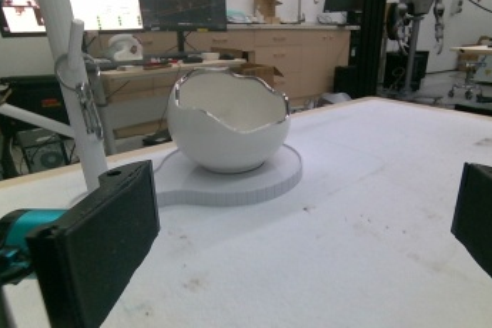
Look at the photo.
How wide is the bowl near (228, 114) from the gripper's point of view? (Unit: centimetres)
12.3 centimetres
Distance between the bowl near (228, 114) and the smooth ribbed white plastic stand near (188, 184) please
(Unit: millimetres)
118 millimetres
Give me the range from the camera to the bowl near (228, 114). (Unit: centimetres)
39.3 centimetres
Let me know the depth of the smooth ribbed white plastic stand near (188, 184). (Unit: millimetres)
314 millimetres
